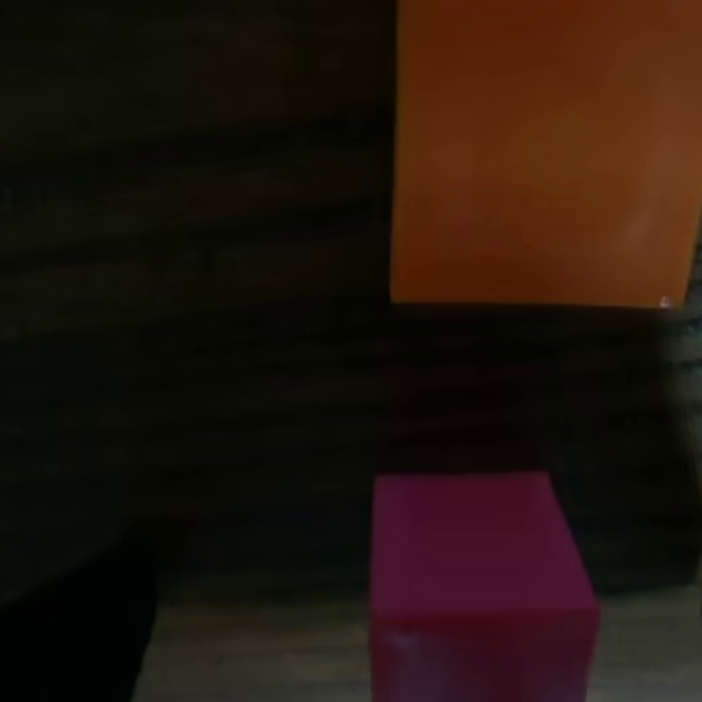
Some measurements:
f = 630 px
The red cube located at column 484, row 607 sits 3 centimeters from the gripper's fingertips.
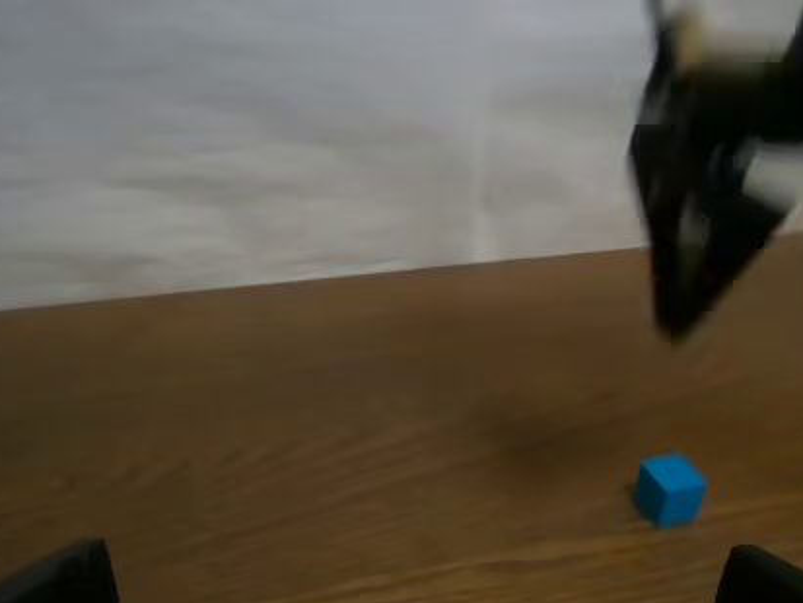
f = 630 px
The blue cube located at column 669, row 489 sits 28 centimeters from the gripper's fingertips.
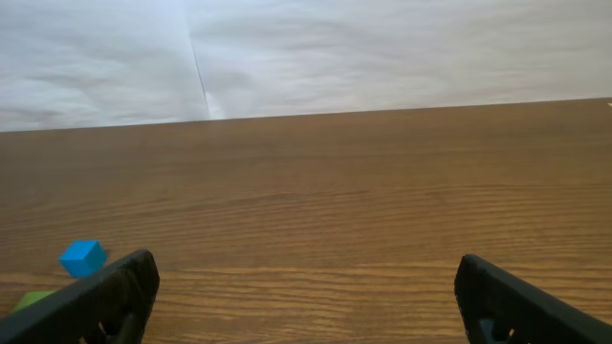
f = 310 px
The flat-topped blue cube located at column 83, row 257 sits 31 centimeters from the gripper's fingertips.
